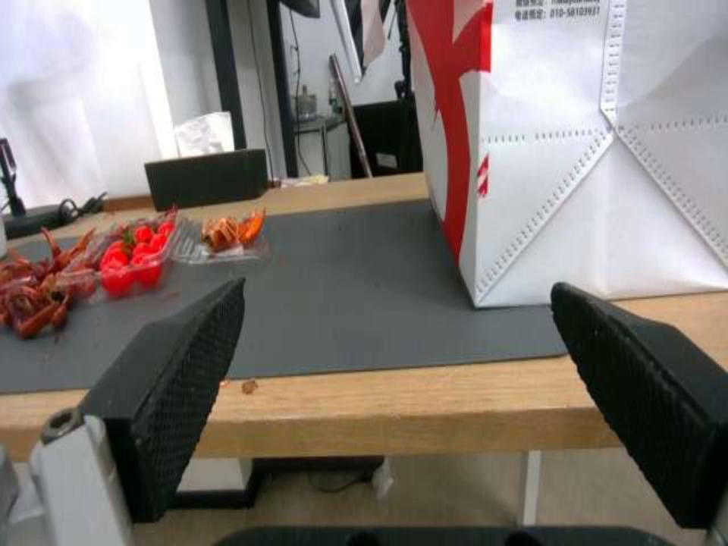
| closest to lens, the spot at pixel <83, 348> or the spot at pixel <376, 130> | the spot at pixel <83, 348> |
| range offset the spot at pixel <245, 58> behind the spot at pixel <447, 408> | 905 mm |
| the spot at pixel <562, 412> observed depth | 199 mm |
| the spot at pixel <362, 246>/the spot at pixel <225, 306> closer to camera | the spot at pixel <225, 306> |
